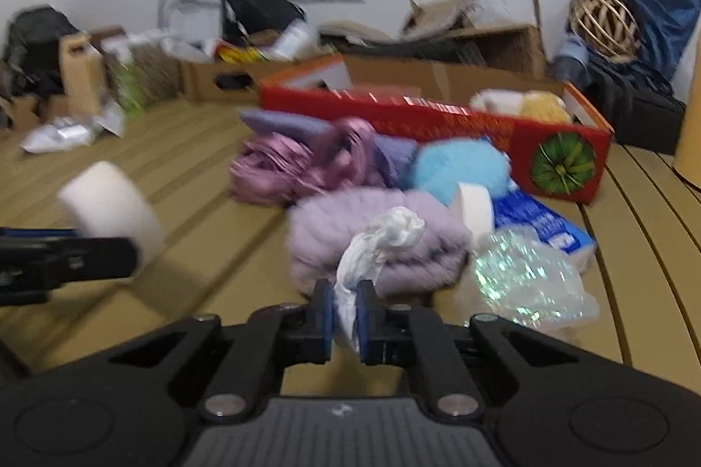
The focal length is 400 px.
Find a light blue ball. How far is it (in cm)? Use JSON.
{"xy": [460, 166], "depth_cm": 28.3}
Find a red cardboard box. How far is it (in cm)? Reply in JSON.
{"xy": [460, 126], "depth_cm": 31.6}
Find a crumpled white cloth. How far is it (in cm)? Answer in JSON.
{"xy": [374, 248], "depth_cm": 15.1}
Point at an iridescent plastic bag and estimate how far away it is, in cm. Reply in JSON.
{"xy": [529, 280], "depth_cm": 14.6}
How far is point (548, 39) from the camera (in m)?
0.912
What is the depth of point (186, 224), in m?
0.283
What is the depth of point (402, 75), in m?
0.539
